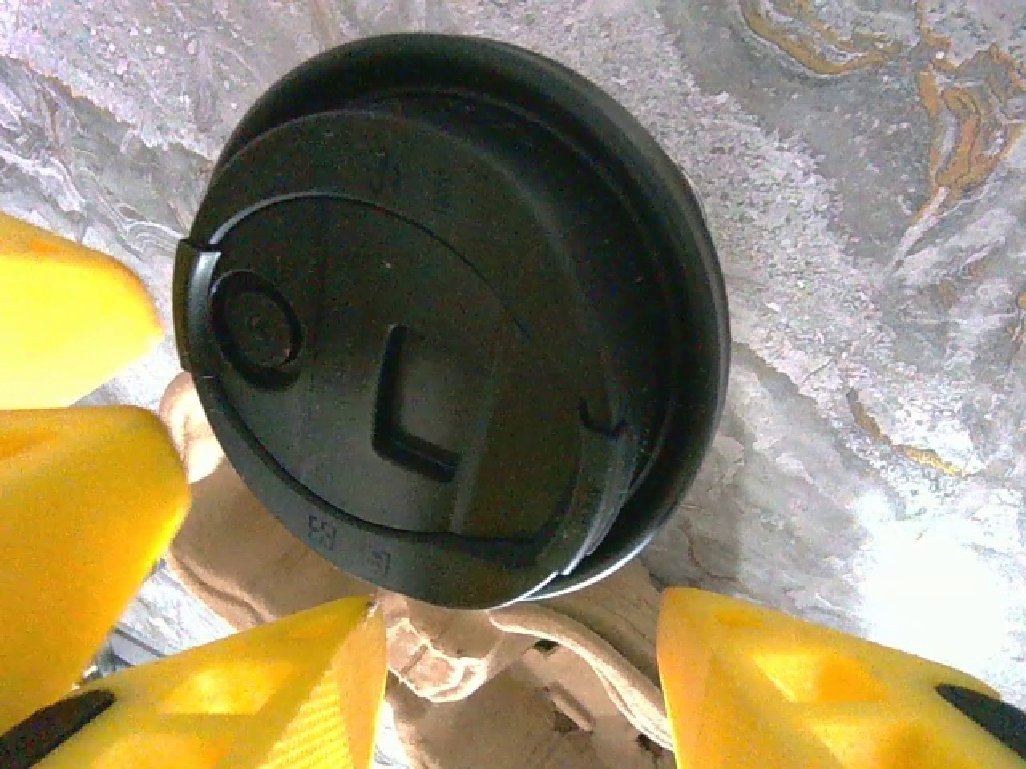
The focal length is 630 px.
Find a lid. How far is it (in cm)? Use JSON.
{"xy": [435, 305], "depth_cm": 7.5}
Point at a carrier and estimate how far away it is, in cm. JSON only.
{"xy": [481, 675], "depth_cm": 18.2}
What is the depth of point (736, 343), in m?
0.186
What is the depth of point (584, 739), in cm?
22.0
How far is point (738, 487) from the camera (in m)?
0.202
